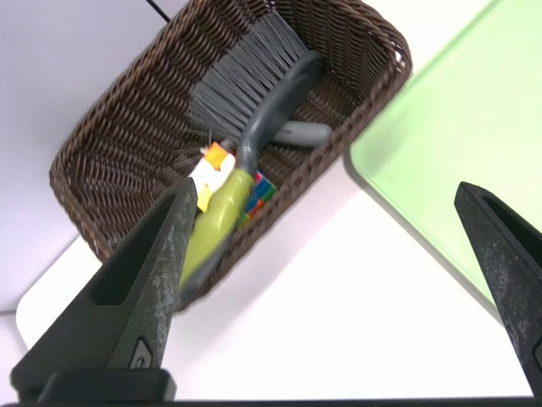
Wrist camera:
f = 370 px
The real-world distance between the spot at pixel <381, 299> and the spot at pixel <287, 364> is approximately 4 inches.
Of the spot at pixel <297, 57> and the spot at pixel <30, 256>, the camera is closer to the spot at pixel <297, 57>.
The camera is separated from the spot at pixel <381, 299> by 13 inches.
Going straight from the spot at pixel <352, 46> to the spot at pixel <57, 124> covers 11 inches.
The camera sees the spot at pixel <287, 364> at a depth of 14 inches.
In camera coordinates, the spot at pixel <352, 46> has a depth of 12 inches.
